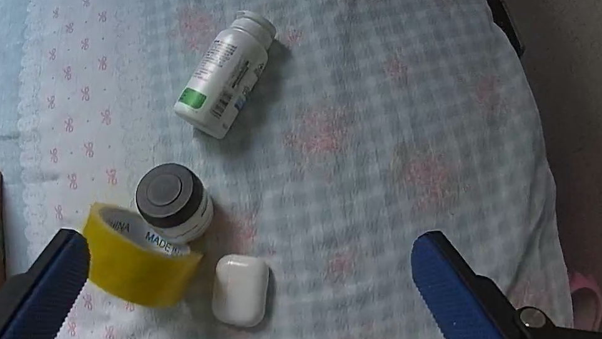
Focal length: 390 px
**With scissors working up from the picture's bottom, which of the yellow tape roll or the white pill bottle located at (225, 83) do they reach first?**
the yellow tape roll

**If y counts upward from the bottom of the image, does min(y of the yellow tape roll, y of the black-lidded jar) equal the y of the yellow tape roll?**
yes

